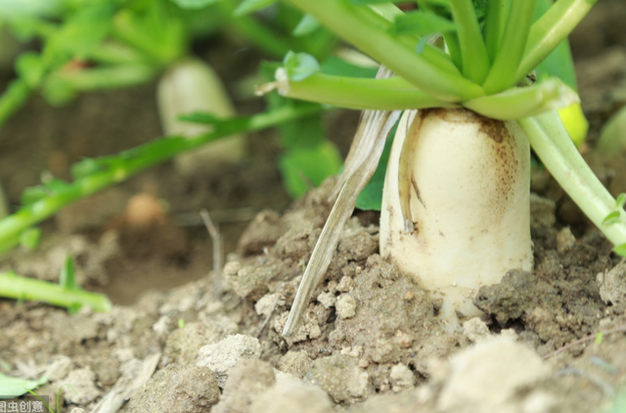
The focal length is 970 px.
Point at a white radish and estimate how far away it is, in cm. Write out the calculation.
Location: (457, 205)
Edge pixels: (455, 109), (457, 324)
Size in the image = √((457 − 455)² + (324 − 109)²) = 215 px
Real size ≈ 10.0 cm
Depth = focal length × real size / size in the image = 970 × 10.0 / 215 = 45.1 cm
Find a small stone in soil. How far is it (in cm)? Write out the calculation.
Location: (228, 354)
Edge pixels: (200, 366), (258, 342)
Size in the image = √((258 − 200)² + (366 − 342)²) = 63 px
Real size ≈ 3.0 cm
Depth = focal length × real size / size in the image = 970 × 3.0 / 63 = 46.2 cm
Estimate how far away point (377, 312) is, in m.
0.451
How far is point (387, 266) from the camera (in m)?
0.464
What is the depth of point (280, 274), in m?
0.503
